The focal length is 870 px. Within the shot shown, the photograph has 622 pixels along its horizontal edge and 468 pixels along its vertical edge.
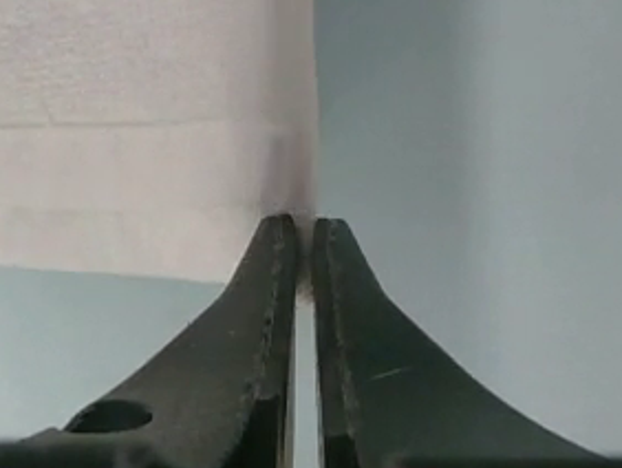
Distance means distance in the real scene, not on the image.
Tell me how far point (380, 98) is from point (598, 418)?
8.5 cm

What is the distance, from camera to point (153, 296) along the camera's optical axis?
0.194m

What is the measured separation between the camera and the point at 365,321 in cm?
10.5

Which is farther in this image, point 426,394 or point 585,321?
point 585,321

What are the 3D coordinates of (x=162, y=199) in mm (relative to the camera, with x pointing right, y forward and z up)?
(-32, 186, 8)

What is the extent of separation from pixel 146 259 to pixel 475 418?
12.3 cm

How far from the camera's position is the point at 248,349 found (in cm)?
10.0

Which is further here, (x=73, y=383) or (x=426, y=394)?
(x=73, y=383)

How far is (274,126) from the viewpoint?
177 mm

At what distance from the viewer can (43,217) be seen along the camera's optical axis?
193 millimetres

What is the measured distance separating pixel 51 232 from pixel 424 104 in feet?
0.289

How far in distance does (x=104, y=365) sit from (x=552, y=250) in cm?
10.5

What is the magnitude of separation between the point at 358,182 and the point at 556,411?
6.8cm

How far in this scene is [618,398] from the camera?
0.187 meters

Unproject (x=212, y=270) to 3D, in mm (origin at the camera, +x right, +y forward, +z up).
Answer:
(-22, 189, -7)

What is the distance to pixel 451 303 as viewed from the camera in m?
0.187

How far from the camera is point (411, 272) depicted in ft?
0.610

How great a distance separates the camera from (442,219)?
7.12 inches

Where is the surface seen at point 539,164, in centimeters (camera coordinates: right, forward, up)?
(4.6, 17.4, 1.5)

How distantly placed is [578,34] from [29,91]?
113 millimetres
